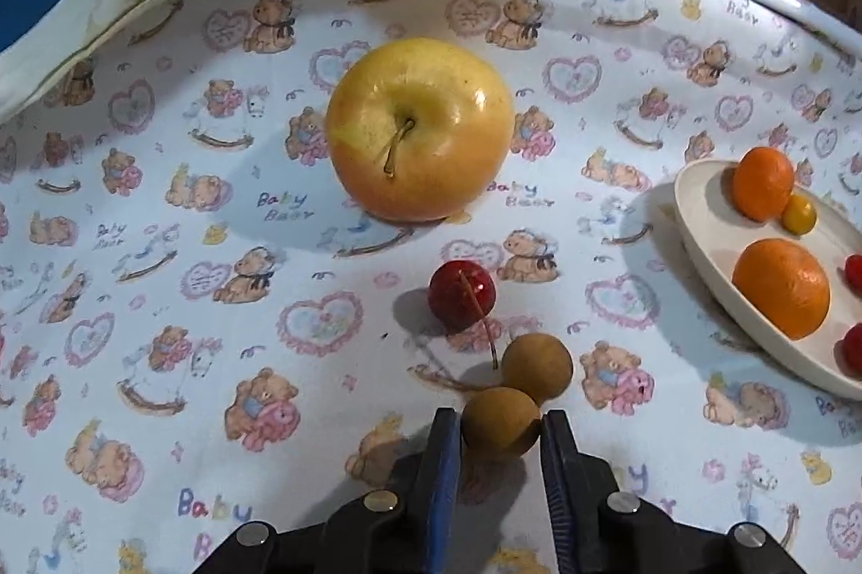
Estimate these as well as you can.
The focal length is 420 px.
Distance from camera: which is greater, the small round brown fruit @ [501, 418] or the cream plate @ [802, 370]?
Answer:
The cream plate
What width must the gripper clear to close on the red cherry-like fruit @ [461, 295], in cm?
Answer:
2.6 cm
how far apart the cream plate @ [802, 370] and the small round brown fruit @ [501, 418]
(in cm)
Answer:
13.3 cm
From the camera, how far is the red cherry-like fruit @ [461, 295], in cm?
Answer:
15.7 cm
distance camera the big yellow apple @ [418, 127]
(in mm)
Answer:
163 mm
